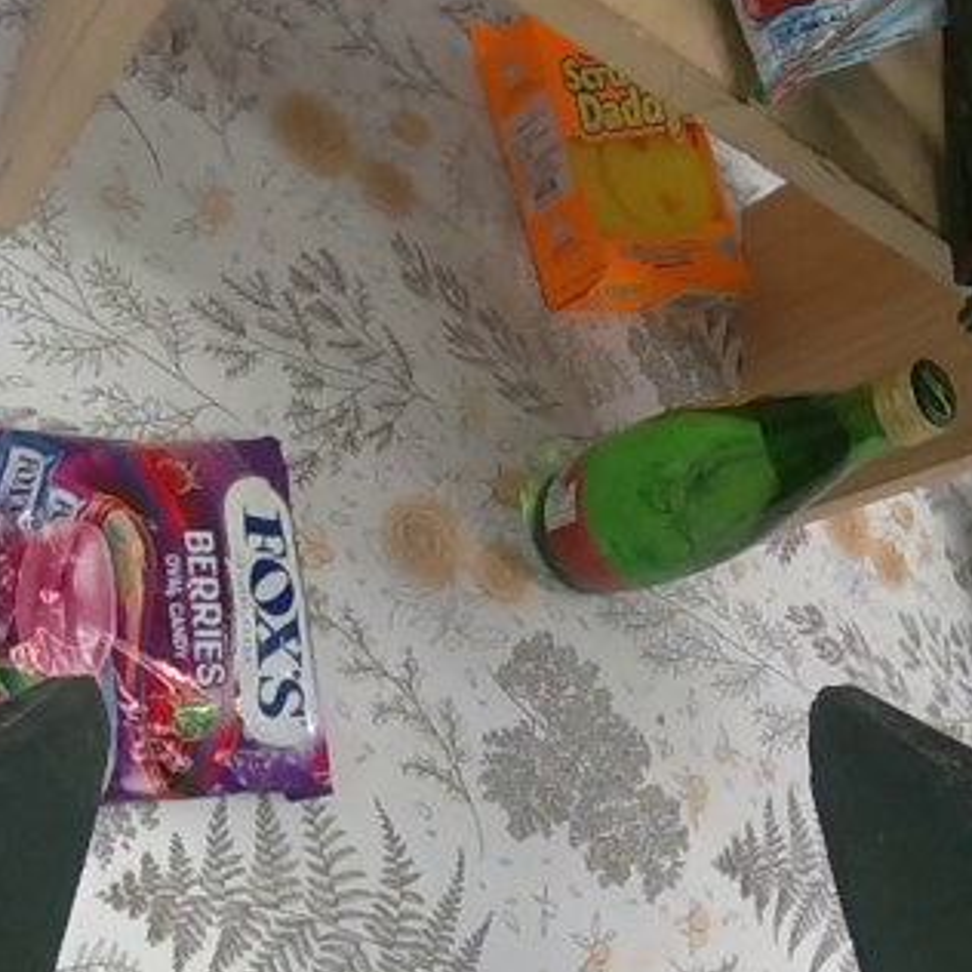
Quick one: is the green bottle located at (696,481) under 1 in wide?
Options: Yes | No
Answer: No
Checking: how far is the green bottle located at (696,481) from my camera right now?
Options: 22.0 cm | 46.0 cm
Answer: 46.0 cm
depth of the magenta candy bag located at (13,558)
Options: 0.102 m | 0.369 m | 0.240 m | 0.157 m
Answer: 0.369 m
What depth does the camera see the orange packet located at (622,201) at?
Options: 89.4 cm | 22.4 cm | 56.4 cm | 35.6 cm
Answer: 56.4 cm
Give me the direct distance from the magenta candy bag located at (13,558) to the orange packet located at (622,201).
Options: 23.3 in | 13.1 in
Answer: 13.1 in
